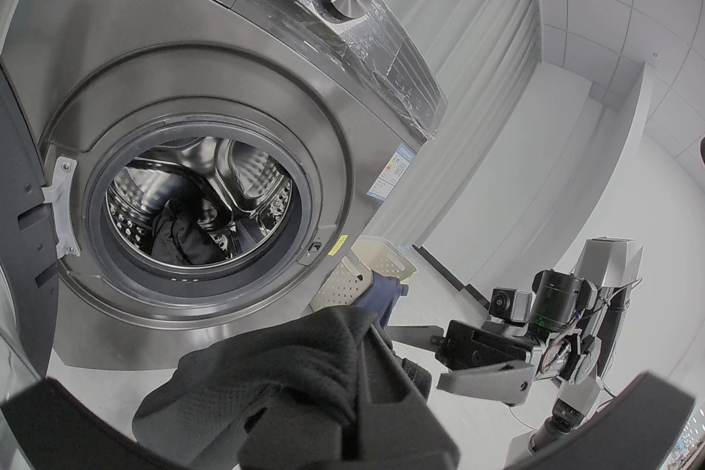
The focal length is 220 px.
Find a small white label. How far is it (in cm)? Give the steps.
Location: (400, 160)
Endpoints: (375, 198), (409, 148)
Apparent span = √((409 − 375)² + (198 − 148)²) = 60 px
True span ≈ 11.2 cm
Depth = focal length × true span ÷ apparent span = 220 × 11.2 ÷ 60 = 41.1 cm
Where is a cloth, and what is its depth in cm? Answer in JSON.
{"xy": [182, 243], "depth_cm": 40.6}
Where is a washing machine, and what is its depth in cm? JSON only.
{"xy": [194, 51], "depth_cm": 14.4}
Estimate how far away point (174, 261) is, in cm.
38.7
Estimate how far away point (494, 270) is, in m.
2.086
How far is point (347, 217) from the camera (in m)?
0.398
